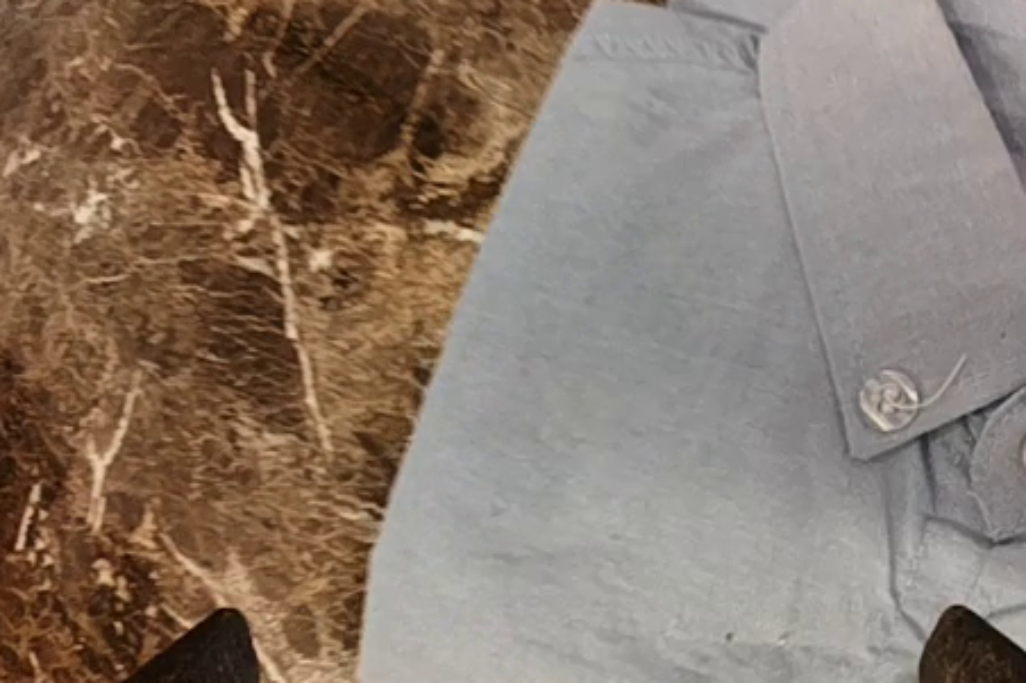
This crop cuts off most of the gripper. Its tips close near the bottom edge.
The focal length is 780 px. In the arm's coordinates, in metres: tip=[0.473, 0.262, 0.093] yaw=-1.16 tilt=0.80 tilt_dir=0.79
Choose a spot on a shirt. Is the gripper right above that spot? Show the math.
Shirt: at (843, 346)
Where the gripper would land: (699, 602)
Offset right in the picture ≈ 0.032 m
Offset up in the picture ≈ 0.050 m
Picture right, in the arm's axes = (cos(yaw), sin(yaw)) = (cos(-1.16), sin(-1.16)) = (0.399, -0.917)
Picture up, in the arm's axes = (-sin(yaw), cos(yaw)) = (0.917, 0.399)
Move = offset right · picture right + offset up · picture up = 0.032 · (0.399, -0.917) + 0.050 · (0.917, 0.399) = (0.059, -0.009) m
Goal = tip + move = (0.473, 0.262) + (0.059, -0.009) = (0.532, 0.253) m
Length of the move = √(0.059² + (-0.009)²) = 0.060 m
Lined up (within 0.02 m)? 0.060 ≥ 0.02, so no
